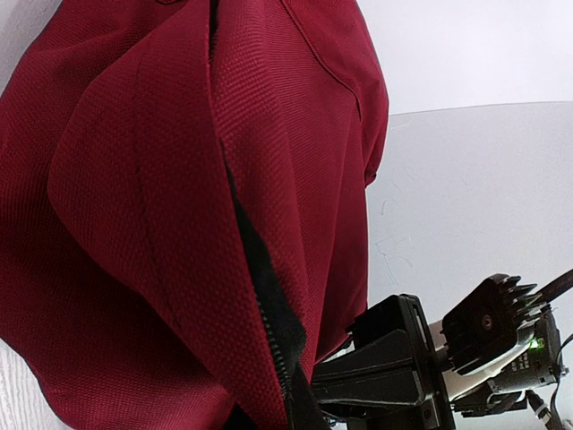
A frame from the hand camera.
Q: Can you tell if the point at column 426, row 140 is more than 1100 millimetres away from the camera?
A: Nope
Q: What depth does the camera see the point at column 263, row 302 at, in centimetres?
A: 6.6 centimetres.
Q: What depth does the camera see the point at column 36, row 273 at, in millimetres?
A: 82 millimetres from the camera.
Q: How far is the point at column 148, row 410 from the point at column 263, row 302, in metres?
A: 0.066 metres
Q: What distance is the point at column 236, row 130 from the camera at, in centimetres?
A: It's roughly 7.8 centimetres from the lens.
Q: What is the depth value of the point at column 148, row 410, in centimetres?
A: Around 8.3 centimetres.
